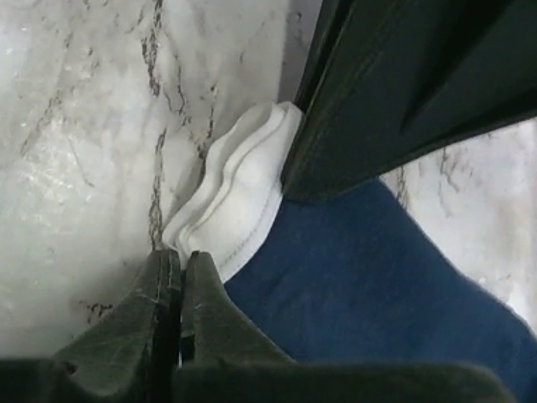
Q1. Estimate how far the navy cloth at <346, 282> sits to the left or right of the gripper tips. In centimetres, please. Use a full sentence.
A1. The lateral move that lines the hand up with the navy cloth at <346, 282> is 4.9 cm right.

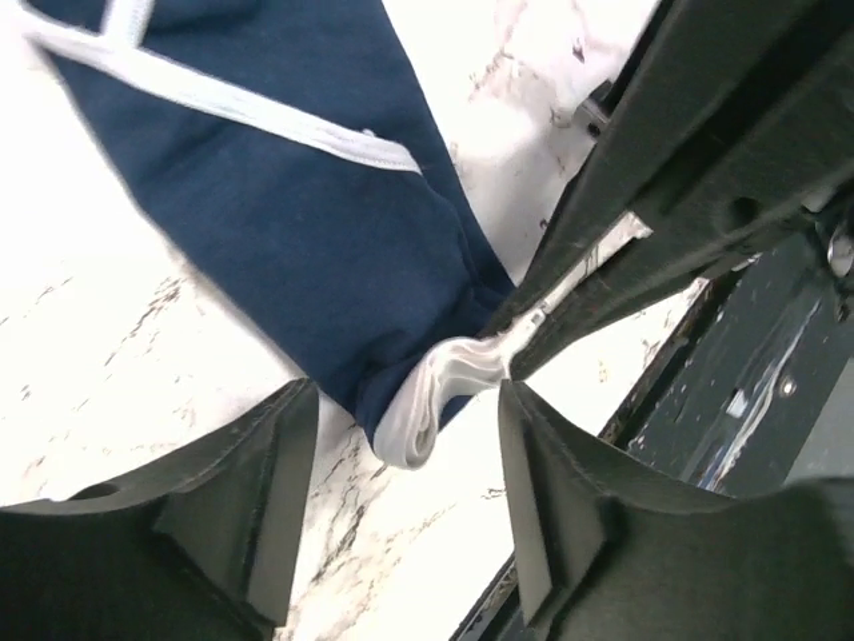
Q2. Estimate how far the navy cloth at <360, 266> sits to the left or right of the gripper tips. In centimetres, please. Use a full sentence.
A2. The lateral move that lines the hand up with the navy cloth at <360, 266> is 1.7 cm left.

